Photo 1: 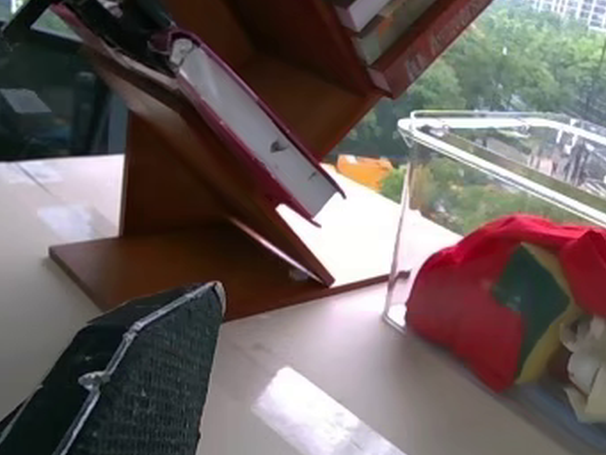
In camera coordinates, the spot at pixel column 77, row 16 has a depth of 16 inches.
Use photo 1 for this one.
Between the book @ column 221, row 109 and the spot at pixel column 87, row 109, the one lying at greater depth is the spot at pixel column 87, row 109.
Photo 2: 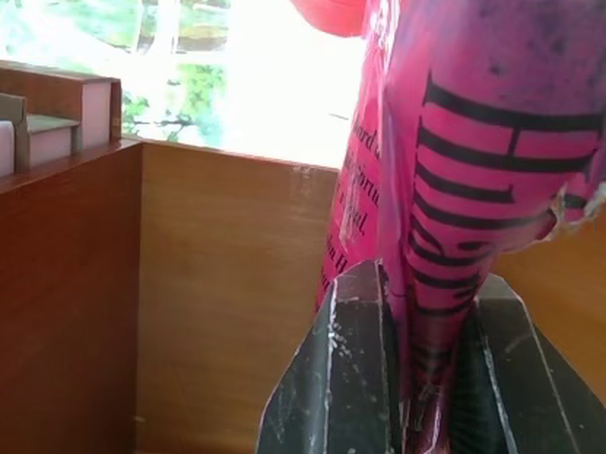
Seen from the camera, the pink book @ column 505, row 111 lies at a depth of 2 inches.
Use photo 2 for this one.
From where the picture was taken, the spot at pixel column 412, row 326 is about 3 inches away.
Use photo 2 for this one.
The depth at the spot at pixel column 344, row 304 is 3 inches.
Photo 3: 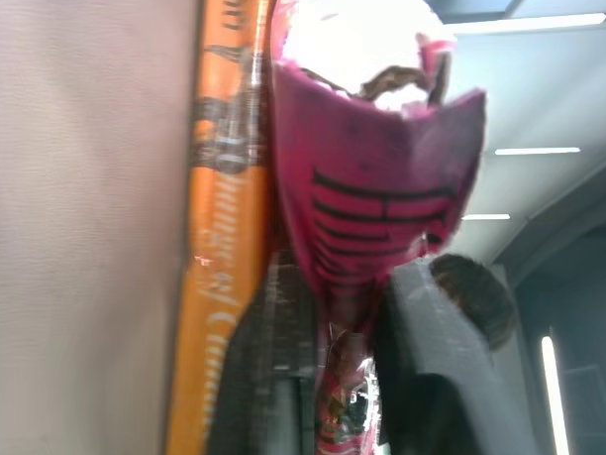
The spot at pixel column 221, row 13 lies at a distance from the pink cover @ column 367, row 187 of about 3 inches.
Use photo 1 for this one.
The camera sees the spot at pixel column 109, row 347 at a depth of 3 inches.
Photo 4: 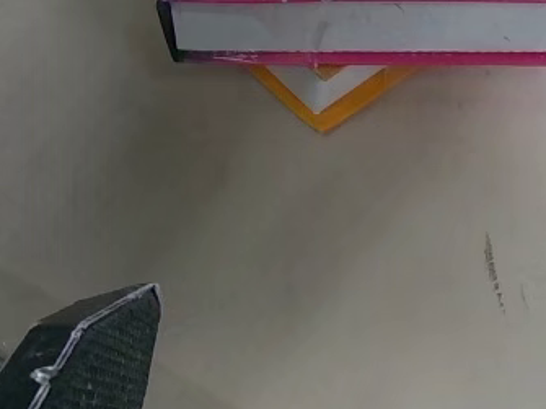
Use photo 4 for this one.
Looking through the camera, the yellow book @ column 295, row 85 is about 9 inches away.
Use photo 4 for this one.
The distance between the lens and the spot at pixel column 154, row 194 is 9 inches.
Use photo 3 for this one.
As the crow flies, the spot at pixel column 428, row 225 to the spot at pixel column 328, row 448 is 3 inches.
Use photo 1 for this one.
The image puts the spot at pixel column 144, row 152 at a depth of 25 inches.
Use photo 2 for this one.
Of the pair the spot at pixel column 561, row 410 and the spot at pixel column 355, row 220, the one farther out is the spot at pixel column 355, row 220.
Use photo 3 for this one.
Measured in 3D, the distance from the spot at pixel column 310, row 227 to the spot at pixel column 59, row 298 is 2 inches.
